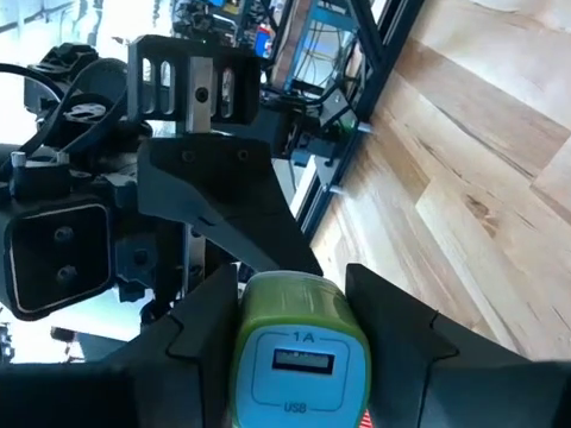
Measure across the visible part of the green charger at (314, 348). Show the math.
True size ≈ 2.6 cm
Edge pixels: (234, 348), (369, 348)
Apparent size = 369 - 234 = 135 px
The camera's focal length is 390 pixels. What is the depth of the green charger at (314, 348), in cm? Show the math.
Depth = focal length × true size / apparent size = 390 × 2.6 / 135 = 7.5 cm
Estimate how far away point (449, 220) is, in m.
0.342
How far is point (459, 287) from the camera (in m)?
0.313
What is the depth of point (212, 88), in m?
0.172
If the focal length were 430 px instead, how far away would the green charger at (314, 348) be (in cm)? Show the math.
Depth = focal length × true size / apparent size = 430 × 2.6 / 135 = 8.3 cm
